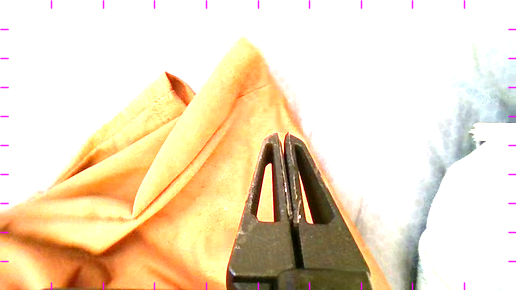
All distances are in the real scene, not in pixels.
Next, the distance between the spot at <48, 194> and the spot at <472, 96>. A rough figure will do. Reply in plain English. distance from the spot at <48, 194> to the spot at <472, 96> is roughly 32 cm
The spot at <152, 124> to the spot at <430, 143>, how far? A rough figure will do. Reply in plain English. The spot at <152, 124> and the spot at <430, 143> sit about 21 cm from each other.
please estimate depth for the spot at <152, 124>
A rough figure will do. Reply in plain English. The range from the camera to the spot at <152, 124> is 20 cm.
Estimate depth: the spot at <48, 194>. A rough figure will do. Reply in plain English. Relative to the camera, the spot at <48, 194> sits at a depth of 19 cm.
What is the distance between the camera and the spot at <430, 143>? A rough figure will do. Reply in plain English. The distance from the camera to the spot at <430, 143> is 19 cm.
